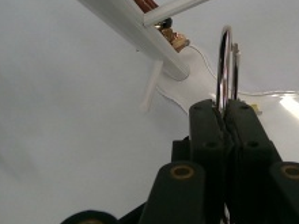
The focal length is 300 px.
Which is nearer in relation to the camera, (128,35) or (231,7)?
(128,35)

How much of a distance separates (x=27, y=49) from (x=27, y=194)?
16.9 centimetres

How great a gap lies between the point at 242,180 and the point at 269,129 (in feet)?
0.68

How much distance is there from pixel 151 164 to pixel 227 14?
0.571ft

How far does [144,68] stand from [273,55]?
0.13 m

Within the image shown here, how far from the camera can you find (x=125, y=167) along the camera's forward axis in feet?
1.04

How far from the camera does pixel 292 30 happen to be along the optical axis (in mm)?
270

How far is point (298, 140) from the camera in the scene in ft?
0.83

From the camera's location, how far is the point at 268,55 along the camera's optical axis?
276mm

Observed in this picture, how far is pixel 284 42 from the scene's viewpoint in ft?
0.89

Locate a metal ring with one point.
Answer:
(226, 69)

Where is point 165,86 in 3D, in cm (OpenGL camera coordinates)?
(1.7, 2.6, -29.9)

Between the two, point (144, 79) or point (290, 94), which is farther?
point (144, 79)

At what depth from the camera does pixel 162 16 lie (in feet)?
0.52

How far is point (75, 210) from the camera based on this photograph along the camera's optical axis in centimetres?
33.2

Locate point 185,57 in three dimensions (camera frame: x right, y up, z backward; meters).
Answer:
(0.037, 0.056, -0.299)

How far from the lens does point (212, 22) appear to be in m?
0.30

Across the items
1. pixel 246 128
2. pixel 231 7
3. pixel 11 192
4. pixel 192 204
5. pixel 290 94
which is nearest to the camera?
pixel 192 204

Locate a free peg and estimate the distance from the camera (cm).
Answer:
(178, 7), 14.7 cm
